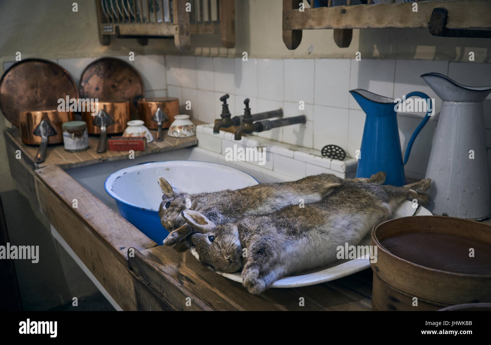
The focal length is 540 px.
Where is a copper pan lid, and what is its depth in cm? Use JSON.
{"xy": [112, 82], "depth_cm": 234.7}
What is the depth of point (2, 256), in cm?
179.8
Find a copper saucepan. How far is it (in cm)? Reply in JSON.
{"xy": [37, 119], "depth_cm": 196.6}
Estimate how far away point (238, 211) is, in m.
1.173
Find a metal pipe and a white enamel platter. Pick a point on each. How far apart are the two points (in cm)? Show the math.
Metal pipe: pixel (279, 122), depth ≈ 169.3 cm
White enamel platter: pixel (334, 267), depth ≈ 108.6 cm
Offset in the image plane ≈ 35.3 cm
Depth offset = 169.3 - 108.6 = 60.7 cm
Total distance = sqrt(offset in the image plane^2 + depth offset^2) = sqrt(35.3^2 + 60.7^2) = 70.2 cm
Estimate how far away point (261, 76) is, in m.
1.945
